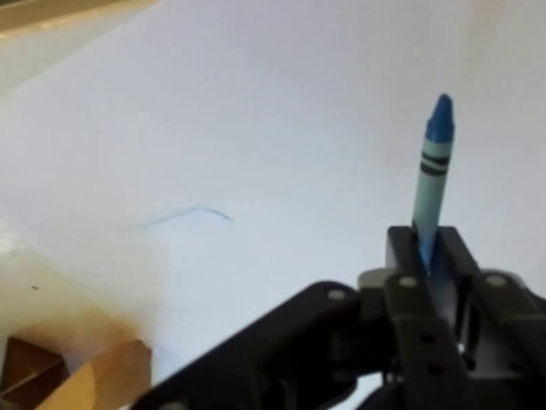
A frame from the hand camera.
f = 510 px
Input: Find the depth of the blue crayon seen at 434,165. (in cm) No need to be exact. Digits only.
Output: 14
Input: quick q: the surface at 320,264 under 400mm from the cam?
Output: Yep.
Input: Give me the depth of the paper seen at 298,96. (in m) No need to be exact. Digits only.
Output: 0.17
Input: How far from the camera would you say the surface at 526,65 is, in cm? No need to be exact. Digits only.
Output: 16
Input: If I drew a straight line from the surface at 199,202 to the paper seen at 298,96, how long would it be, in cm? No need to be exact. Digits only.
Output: 6
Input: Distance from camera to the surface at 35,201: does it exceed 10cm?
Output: Yep.
